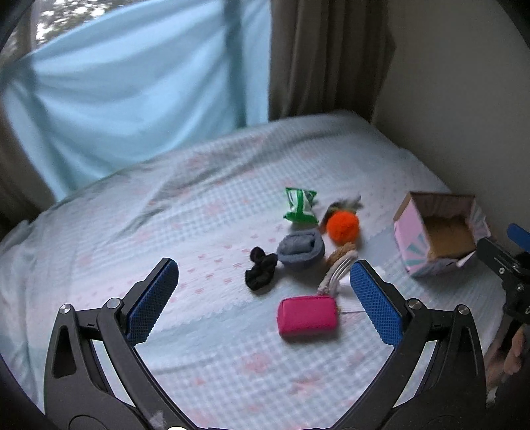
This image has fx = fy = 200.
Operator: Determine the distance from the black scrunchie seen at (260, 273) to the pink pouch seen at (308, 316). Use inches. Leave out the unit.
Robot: 4.7
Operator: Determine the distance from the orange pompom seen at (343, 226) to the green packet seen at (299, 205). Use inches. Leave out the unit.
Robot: 4.2
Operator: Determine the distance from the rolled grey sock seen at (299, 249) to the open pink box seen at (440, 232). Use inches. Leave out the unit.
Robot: 16.4
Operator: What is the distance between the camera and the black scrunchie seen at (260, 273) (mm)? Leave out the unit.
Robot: 363
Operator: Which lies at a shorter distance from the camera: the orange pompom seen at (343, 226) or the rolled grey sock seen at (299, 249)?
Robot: rolled grey sock
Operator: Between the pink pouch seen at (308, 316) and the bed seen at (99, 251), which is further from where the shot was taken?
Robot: bed
